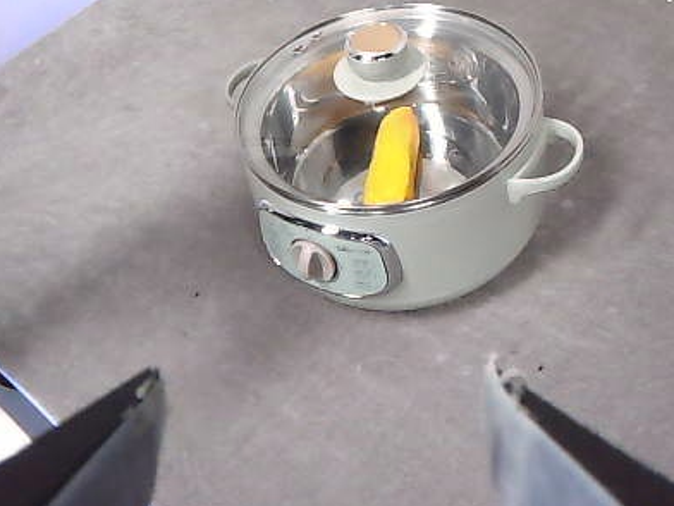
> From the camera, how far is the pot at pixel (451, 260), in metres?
About 0.566 metres from the camera.
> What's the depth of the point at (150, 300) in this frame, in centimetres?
68.3 centimetres or so.
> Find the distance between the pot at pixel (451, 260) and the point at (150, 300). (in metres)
They're about 0.276 metres apart.
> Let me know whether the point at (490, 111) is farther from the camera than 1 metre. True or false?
false
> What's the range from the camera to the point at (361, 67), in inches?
22.0 inches.
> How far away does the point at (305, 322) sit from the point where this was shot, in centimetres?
Roughly 64.1 centimetres from the viewpoint.
